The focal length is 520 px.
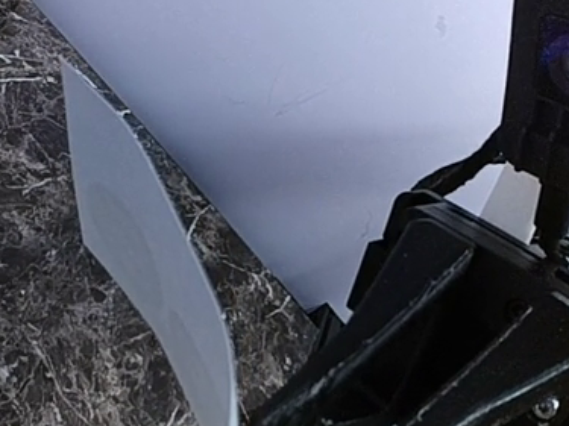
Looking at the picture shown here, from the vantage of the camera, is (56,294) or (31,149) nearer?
(56,294)

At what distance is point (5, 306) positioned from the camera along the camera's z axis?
1.160ft

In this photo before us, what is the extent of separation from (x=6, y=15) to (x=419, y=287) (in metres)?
0.680

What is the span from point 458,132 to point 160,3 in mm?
461

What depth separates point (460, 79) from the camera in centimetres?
65.8

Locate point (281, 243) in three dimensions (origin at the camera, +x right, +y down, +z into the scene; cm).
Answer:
(-0.5, 4.5, 78.1)

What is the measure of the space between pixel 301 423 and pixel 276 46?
660mm

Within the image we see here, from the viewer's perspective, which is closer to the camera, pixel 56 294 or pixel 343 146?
pixel 56 294

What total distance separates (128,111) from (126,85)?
0.090 metres

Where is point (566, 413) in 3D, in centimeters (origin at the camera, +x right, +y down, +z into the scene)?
(7.6, 5.0, 11.6)

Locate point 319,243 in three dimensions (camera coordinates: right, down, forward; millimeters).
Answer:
(52, 44, 770)

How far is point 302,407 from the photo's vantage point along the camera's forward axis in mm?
100

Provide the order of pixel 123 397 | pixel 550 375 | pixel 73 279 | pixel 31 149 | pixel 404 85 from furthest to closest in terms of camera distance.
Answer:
pixel 404 85 > pixel 31 149 > pixel 73 279 > pixel 123 397 > pixel 550 375

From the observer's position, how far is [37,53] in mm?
597

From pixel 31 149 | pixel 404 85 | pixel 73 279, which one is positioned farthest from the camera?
pixel 404 85

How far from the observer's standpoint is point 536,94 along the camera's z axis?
11.2 cm

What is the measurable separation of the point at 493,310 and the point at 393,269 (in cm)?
3.0

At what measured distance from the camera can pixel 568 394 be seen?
0.112 meters

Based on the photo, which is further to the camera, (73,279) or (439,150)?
(439,150)

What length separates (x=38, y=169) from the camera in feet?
1.564

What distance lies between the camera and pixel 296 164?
0.743 meters

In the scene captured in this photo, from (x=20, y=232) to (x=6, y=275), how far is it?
5.2 centimetres

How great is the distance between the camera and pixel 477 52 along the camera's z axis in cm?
64.2
